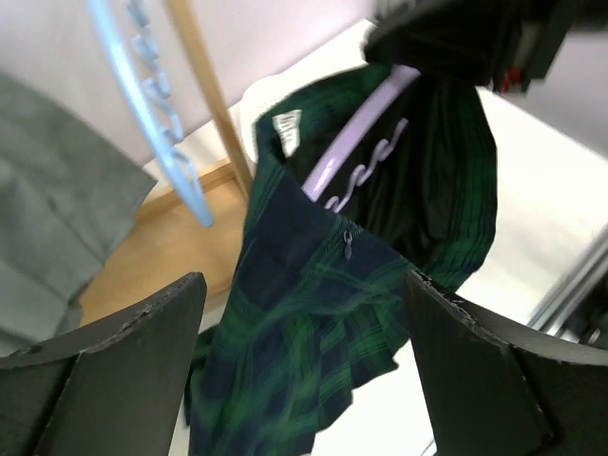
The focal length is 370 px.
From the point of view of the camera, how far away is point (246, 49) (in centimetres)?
77.0

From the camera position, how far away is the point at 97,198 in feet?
1.454

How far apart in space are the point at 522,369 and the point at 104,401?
0.081 metres

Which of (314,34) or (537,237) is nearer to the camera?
(537,237)

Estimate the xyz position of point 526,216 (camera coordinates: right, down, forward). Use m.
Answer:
(0.397, -0.022, 0.656)

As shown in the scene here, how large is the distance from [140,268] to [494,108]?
0.778 meters

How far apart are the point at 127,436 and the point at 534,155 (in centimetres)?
81.9

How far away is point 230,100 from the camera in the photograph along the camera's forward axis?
2.734 ft

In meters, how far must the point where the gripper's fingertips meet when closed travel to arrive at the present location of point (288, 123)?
0.203

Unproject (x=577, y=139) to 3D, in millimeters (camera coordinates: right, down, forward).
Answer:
(545, -179, 733)

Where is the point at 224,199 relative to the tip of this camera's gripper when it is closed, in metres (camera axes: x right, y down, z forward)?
(-0.156, -0.075, 0.572)

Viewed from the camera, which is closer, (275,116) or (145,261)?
(275,116)

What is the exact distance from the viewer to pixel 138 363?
0.293 ft

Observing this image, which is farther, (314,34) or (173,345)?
(314,34)

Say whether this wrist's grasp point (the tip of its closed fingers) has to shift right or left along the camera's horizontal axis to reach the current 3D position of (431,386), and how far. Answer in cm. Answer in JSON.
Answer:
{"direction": "right", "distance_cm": 4.1}

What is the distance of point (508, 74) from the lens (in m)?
0.199

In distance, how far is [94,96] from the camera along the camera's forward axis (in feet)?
2.037

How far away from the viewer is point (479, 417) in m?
0.082

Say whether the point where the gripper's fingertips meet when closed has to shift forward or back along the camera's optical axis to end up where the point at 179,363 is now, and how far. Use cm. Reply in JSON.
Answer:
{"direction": "back", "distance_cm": 3.3}

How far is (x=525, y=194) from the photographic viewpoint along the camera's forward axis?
2.220 feet

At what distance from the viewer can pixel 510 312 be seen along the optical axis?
1.913 ft

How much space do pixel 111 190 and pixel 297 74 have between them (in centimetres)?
44.8

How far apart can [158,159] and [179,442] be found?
45.7 centimetres

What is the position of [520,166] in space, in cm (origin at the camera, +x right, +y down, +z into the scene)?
(41.3, -11.9, 70.5)

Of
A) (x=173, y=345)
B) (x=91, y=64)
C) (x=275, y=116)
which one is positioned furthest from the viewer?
(x=91, y=64)

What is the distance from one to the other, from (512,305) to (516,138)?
35.1 cm

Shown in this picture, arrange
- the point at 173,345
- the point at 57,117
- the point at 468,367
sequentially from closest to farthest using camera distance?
the point at 468,367, the point at 173,345, the point at 57,117
